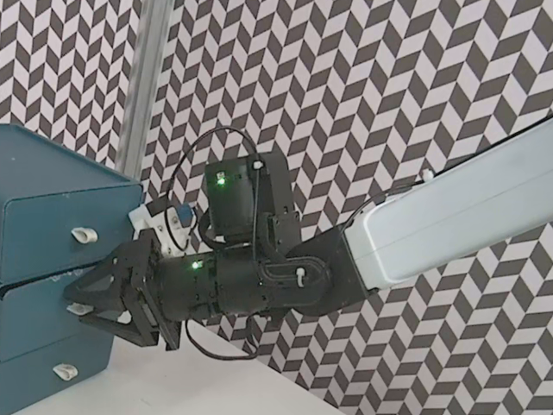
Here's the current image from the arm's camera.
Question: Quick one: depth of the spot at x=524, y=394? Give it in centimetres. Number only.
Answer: 75.9

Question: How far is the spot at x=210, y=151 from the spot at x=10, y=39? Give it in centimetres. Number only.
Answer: 33.1

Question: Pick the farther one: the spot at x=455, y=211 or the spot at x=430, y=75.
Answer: spot at x=430, y=75

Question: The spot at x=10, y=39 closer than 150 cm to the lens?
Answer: yes

